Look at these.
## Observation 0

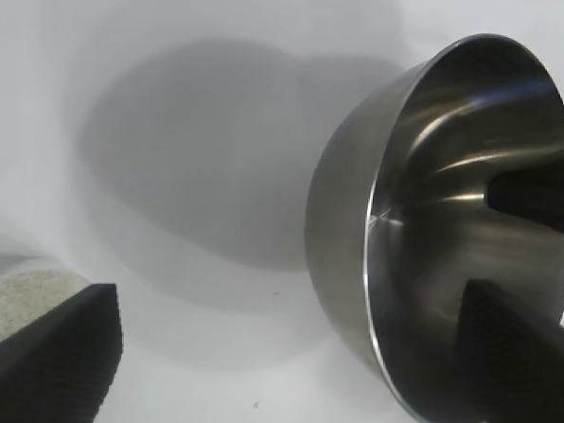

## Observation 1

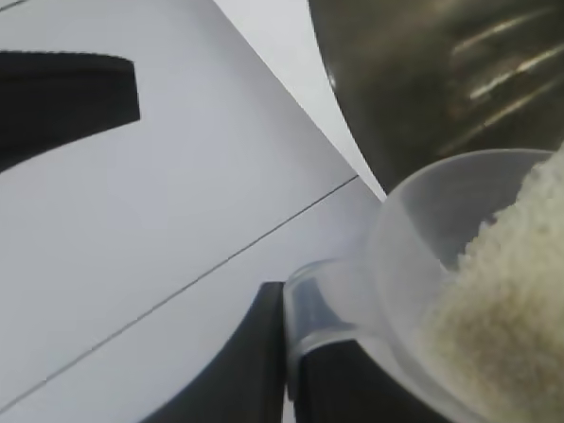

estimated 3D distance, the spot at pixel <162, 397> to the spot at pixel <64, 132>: 14.5 inches
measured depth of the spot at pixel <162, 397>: 17.7 inches
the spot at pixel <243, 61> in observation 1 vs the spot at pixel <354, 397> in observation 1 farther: the spot at pixel <243, 61> in observation 1
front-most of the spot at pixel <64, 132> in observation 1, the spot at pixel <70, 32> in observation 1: the spot at pixel <64, 132> in observation 1
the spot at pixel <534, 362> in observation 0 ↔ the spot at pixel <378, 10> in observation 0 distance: 15.2 inches
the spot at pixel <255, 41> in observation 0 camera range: 14.5 inches
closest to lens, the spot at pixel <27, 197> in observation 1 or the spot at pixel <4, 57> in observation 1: the spot at pixel <4, 57> in observation 1
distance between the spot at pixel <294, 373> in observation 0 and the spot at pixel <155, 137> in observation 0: 8.1 inches
